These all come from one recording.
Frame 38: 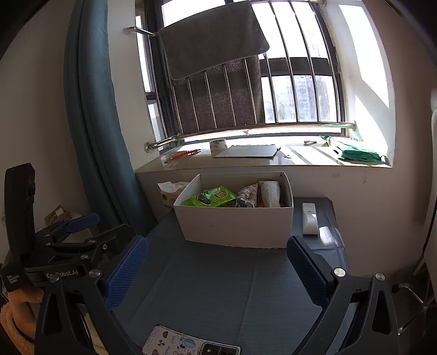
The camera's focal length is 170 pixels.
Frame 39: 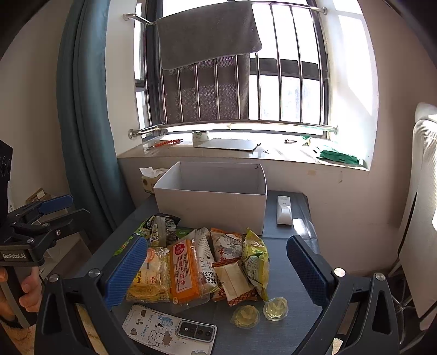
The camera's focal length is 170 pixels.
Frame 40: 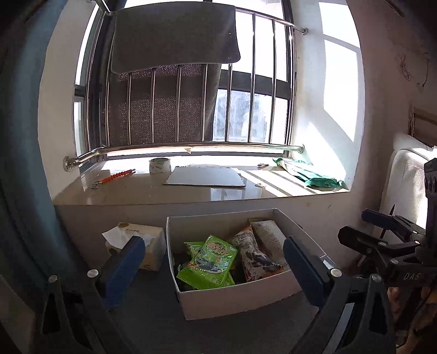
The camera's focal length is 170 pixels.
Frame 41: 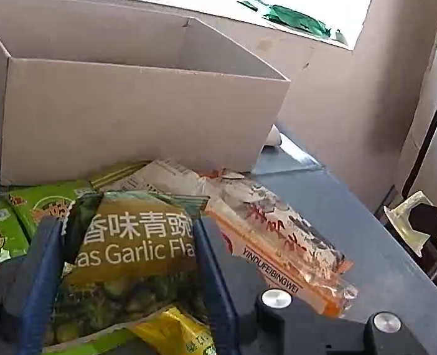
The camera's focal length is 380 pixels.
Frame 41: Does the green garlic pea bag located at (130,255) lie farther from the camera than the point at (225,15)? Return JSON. {"value": false}
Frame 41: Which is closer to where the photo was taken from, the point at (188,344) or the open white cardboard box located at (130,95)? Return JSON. {"value": "point at (188,344)"}
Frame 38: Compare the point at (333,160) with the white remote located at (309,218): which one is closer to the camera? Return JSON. {"value": "white remote located at (309,218)"}
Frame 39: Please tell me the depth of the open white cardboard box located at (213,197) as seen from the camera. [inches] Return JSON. {"value_in": 15}
